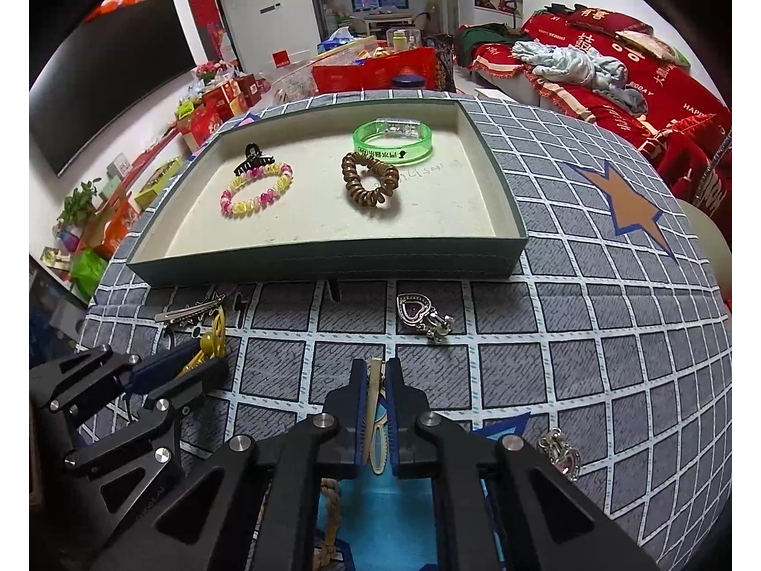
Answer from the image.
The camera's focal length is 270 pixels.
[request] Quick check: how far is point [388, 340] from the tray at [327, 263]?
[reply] Roughly 0.053 meters.
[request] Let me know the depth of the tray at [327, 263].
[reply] Roughly 0.145 meters.
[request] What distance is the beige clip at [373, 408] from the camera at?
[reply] Roughly 0.115 meters.
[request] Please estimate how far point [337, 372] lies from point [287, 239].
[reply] Roughly 0.101 meters.
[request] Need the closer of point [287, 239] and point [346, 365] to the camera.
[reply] Point [346, 365].
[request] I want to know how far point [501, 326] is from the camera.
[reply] Roughly 0.135 meters.
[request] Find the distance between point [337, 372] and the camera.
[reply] Roughly 0.133 meters.
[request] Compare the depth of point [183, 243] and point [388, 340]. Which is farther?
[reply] Point [183, 243].
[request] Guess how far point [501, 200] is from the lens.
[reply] Roughly 0.150 meters.
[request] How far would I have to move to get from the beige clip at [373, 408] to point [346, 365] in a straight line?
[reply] Roughly 0.029 meters.
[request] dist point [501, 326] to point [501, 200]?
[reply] Roughly 0.080 meters.
